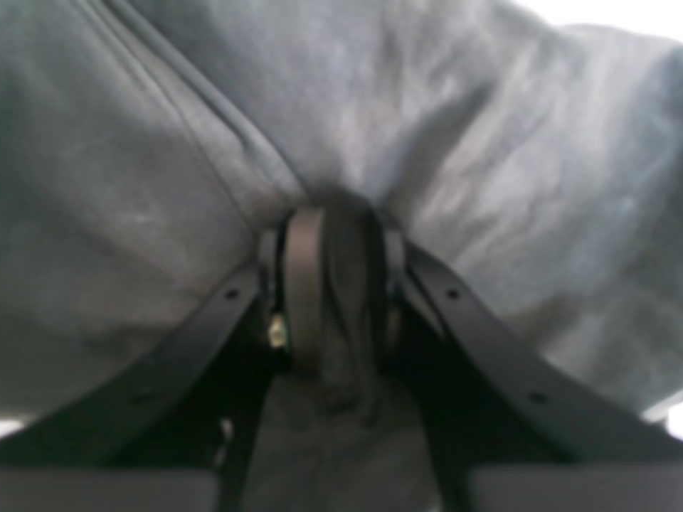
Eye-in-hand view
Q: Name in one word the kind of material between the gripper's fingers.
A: Fabric
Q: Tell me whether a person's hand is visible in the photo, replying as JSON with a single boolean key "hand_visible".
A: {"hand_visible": false}
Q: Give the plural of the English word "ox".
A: Oxen
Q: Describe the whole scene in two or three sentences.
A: A close-up, slightly blurry view shows two dark gripper fingers reaching in from the bottom toward a piece of grey fabric. The cloth fills most of the frame, with soft folds and a seam running diagonally across the upper left. Small patches of a bright white background show at the edges.
Q: The T-shirt at [457, 141] is how far from the camera?
A: 11 cm
